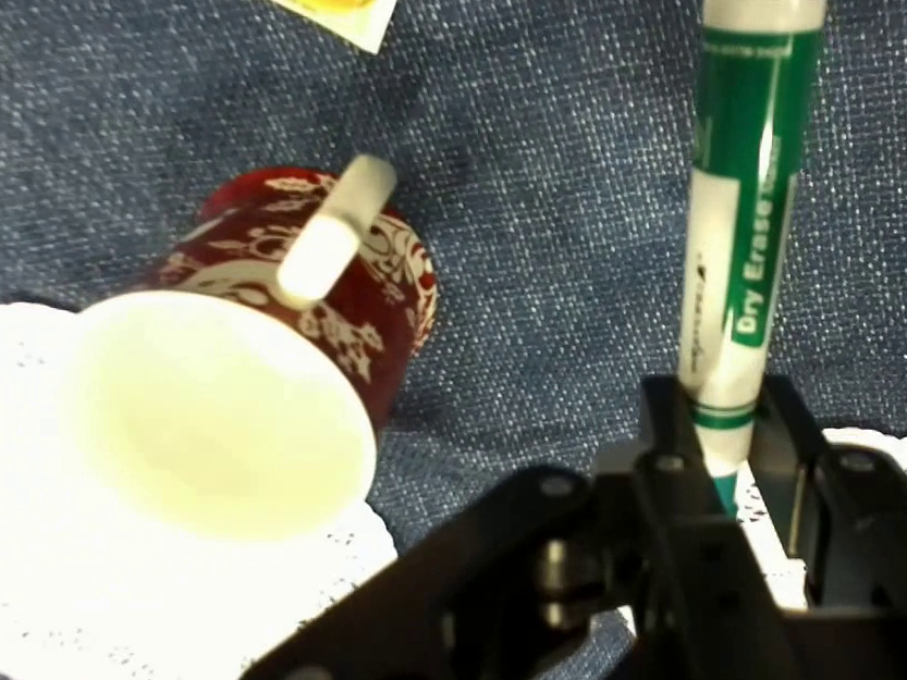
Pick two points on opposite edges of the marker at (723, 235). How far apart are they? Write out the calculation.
Actual span: about 1.7 cm
Endpoints: (687, 232), (786, 242)
Span in the image = sqrt((786 - 687)^2 + (242 - 232)^2) = 100 px
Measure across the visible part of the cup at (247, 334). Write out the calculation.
Actual span: about 12.2 cm
Endpoints: (174, 525), (312, 169)
Span in the image = sqrt((312 - 174)^2 + (525 - 169)^2) = 382 px
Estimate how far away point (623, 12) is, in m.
0.242
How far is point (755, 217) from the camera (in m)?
0.134
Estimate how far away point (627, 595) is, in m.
0.125
